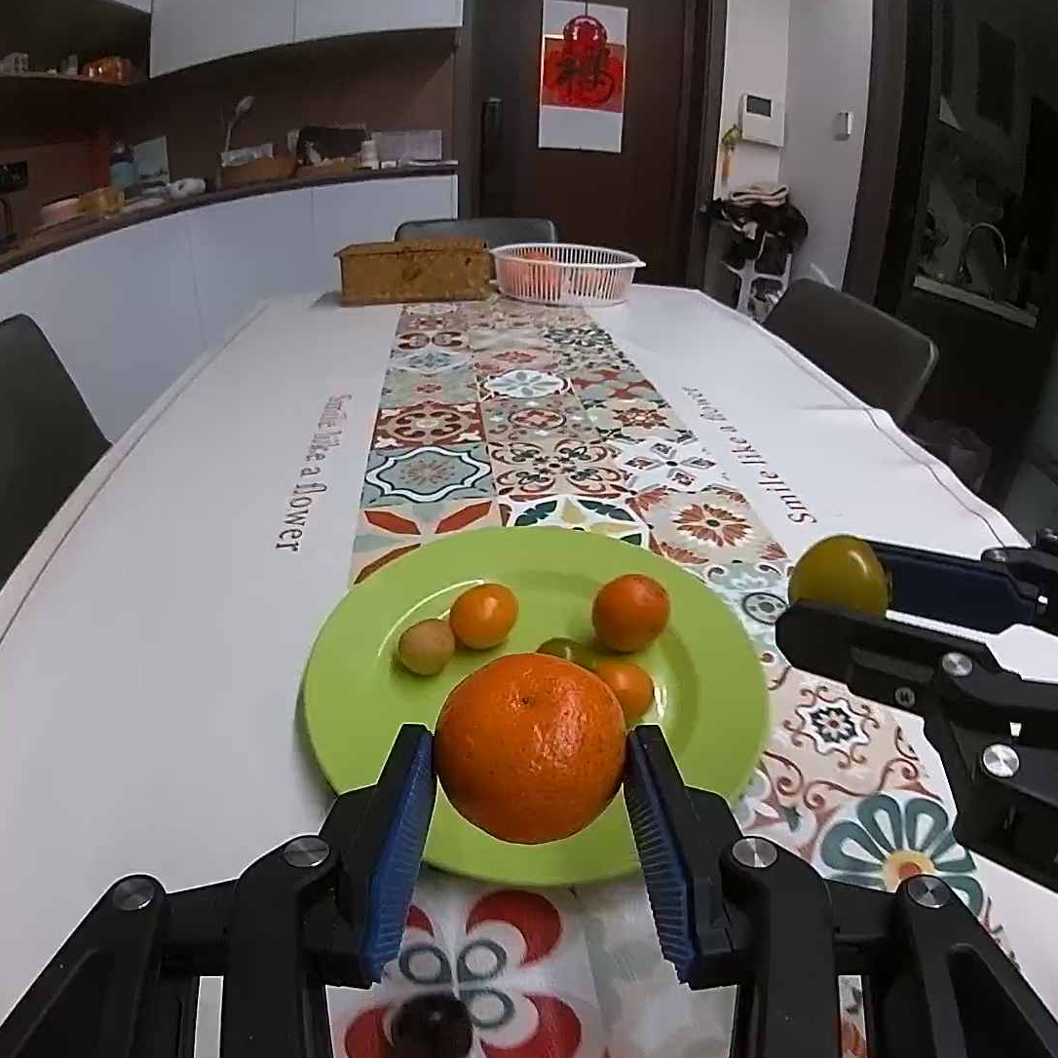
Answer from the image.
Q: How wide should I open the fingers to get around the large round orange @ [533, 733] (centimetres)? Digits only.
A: 3.7
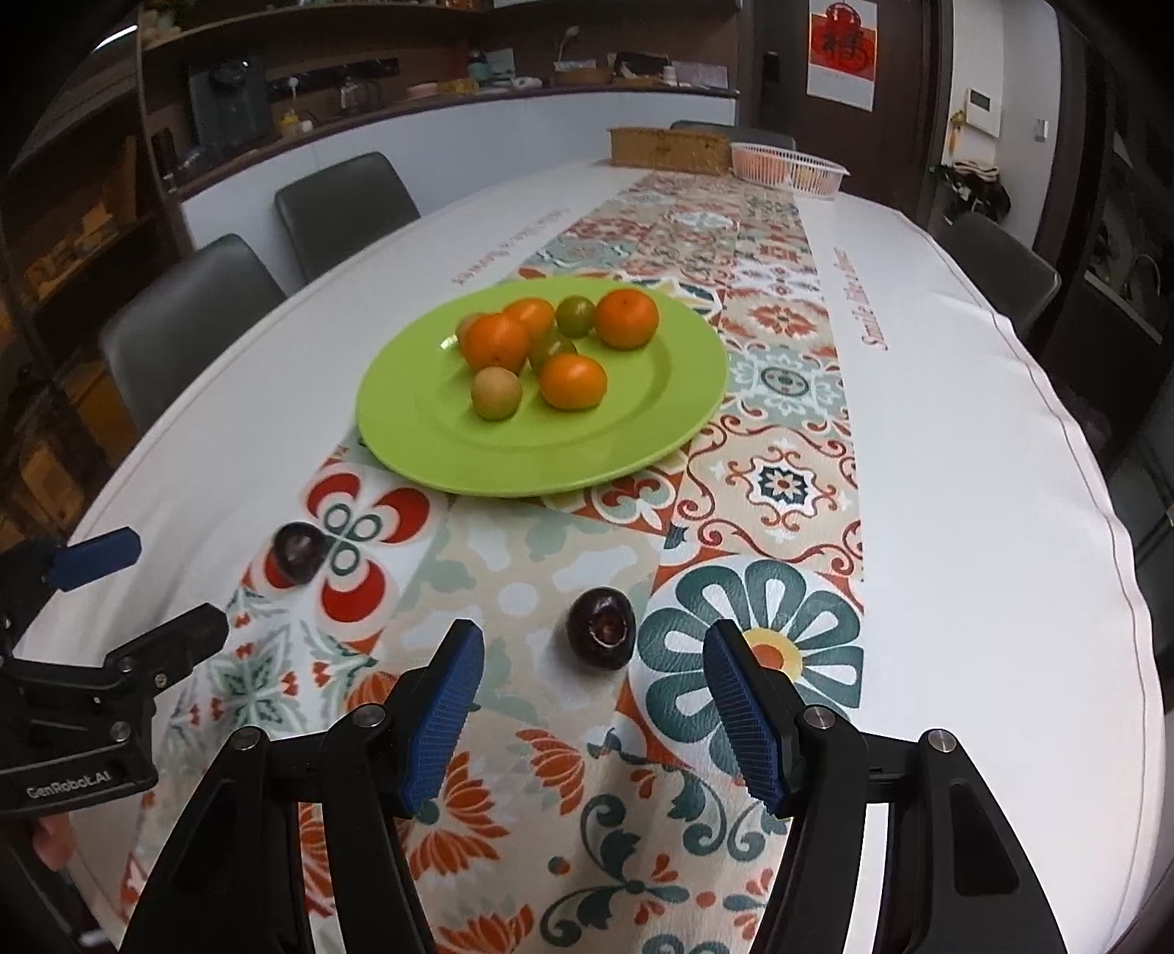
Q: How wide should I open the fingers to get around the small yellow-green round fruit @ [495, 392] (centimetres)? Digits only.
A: 2.7
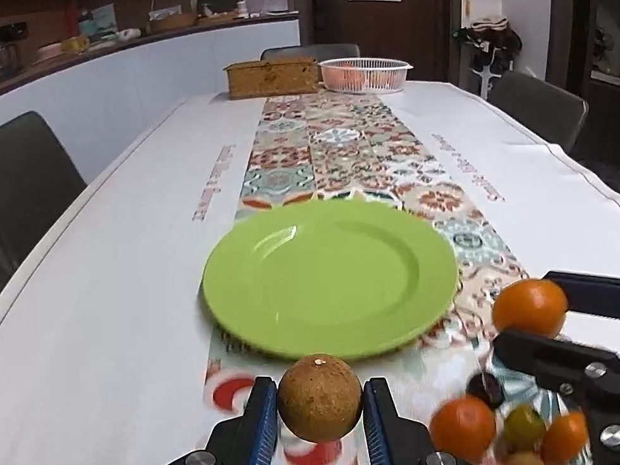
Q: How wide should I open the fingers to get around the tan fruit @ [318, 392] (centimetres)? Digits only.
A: 2.5
